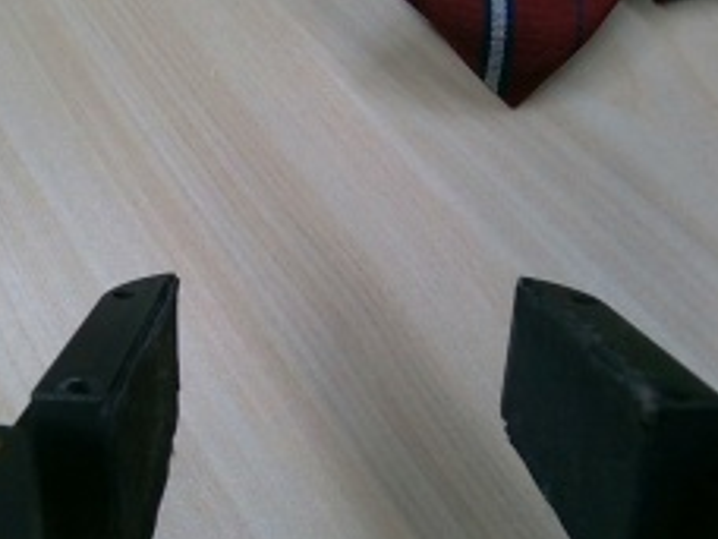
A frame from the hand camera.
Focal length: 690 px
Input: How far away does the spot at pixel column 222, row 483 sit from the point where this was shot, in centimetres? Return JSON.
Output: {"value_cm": 15.4}
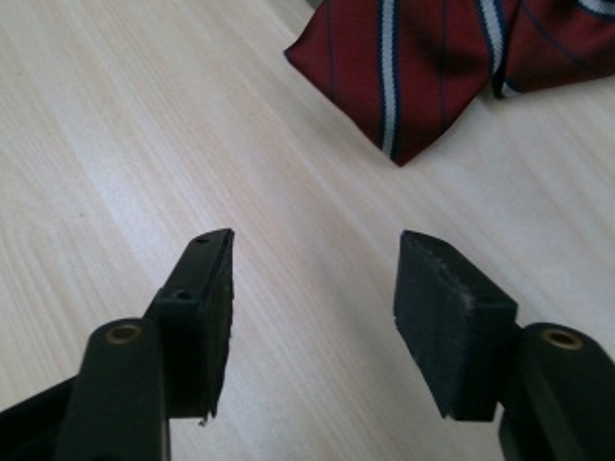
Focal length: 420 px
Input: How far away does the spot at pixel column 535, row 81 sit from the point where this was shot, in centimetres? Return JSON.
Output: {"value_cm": 15.5}
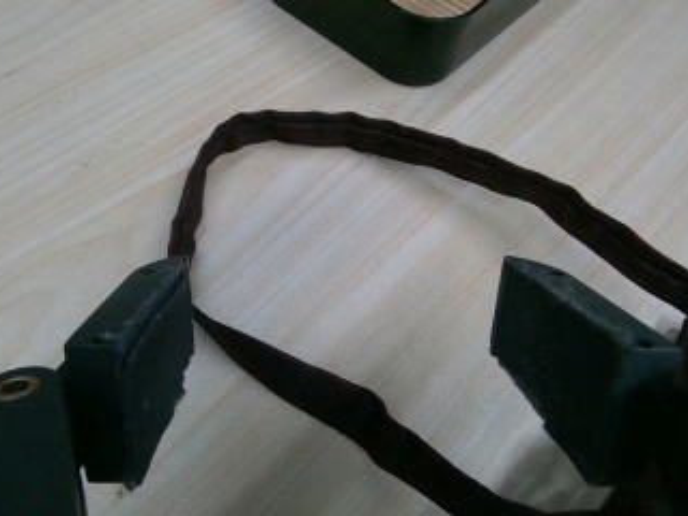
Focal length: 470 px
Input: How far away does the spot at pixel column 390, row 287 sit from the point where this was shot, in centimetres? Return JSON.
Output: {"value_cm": 14.8}
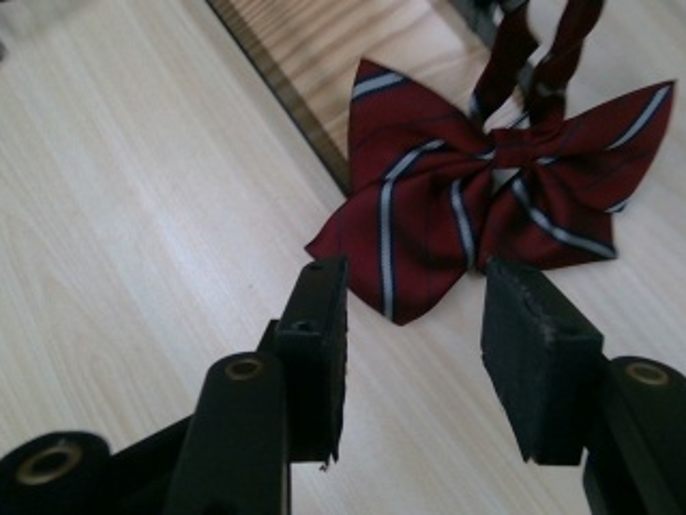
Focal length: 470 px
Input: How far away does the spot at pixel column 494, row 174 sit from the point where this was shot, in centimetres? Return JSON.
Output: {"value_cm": 19.2}
